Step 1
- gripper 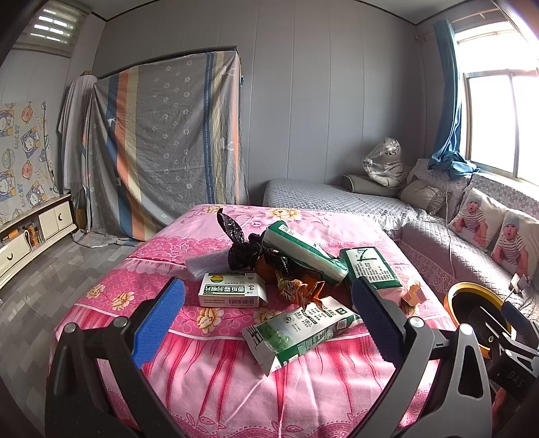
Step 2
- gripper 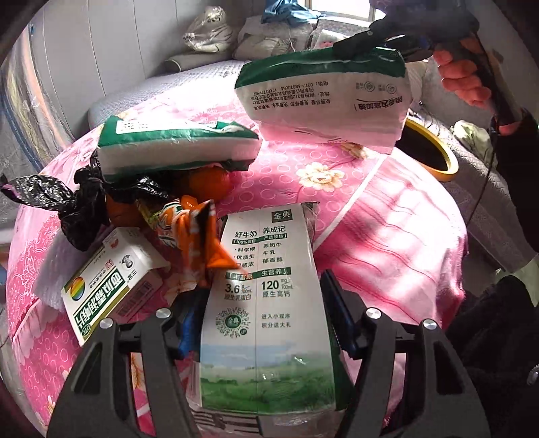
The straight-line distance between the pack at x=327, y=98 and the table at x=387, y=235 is 13.3 cm.
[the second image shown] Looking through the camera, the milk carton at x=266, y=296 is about 8.9 cm away.
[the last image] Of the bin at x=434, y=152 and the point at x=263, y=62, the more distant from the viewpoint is the bin at x=434, y=152.
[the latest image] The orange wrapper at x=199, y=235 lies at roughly 10.0 cm from the camera.
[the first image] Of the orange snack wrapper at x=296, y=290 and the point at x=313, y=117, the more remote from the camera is the point at x=313, y=117.
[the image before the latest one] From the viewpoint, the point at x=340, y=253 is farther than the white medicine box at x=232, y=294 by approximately 11.0 cm.
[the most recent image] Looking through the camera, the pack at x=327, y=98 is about 14.2 cm away.
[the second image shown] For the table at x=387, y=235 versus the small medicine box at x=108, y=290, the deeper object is the table.
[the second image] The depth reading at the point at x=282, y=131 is 18.0 cm.
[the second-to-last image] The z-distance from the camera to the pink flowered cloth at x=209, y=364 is 20.3 cm.
